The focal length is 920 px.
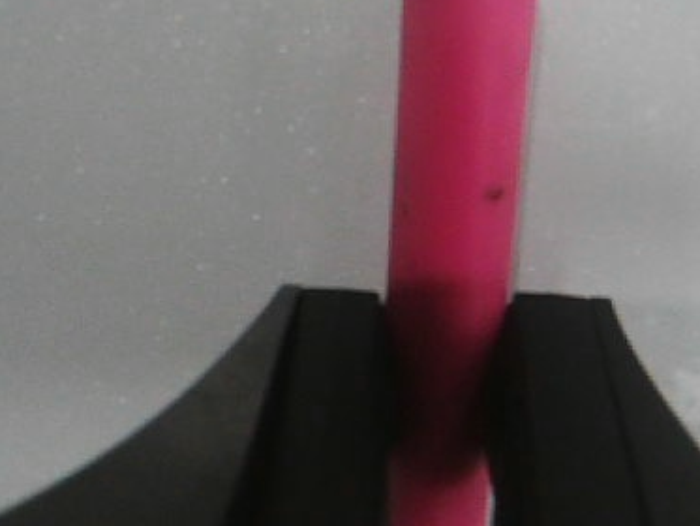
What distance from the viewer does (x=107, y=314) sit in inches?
5.89

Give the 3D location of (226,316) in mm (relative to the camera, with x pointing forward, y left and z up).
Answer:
(148, 19, -8)

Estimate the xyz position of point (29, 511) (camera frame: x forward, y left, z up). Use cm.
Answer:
(7.6, 2.4, -1.8)

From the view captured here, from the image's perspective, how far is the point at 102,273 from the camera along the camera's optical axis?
0.483 feet

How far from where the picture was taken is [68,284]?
148mm

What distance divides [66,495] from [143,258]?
7.1 cm

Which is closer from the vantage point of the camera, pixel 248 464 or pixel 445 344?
pixel 248 464

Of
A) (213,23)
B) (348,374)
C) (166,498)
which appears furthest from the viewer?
(213,23)

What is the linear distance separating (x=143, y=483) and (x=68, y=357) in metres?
0.079

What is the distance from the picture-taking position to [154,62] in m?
0.134

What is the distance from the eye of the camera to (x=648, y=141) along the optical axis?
130 mm

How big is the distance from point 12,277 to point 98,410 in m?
0.025

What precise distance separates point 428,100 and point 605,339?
0.110 ft

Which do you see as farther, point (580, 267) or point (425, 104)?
point (580, 267)

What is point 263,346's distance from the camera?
103 millimetres

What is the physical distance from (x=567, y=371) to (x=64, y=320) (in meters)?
0.085

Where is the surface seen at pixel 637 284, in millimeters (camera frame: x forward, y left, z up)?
(138, -44, -3)

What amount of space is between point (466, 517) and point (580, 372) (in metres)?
0.030

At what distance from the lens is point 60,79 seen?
0.136 metres

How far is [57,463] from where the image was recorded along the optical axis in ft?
0.526

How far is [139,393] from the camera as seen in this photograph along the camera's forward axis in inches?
6.07

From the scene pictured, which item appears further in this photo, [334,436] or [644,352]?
[644,352]

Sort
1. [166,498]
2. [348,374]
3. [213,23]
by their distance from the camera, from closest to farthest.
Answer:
[166,498]
[348,374]
[213,23]
